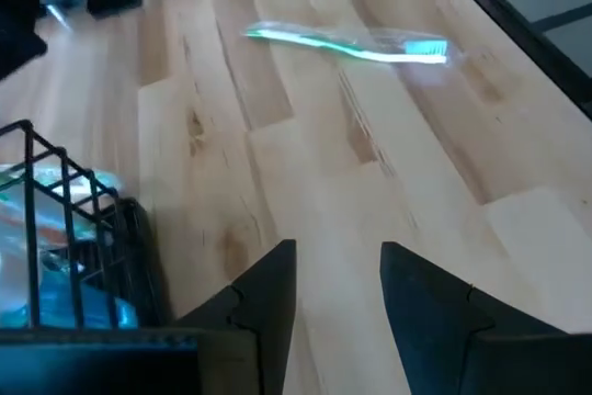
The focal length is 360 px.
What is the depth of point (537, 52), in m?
0.266
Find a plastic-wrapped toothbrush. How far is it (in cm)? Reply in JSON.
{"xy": [388, 45], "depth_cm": 29.5}
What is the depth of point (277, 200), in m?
0.246
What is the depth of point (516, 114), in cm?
24.4
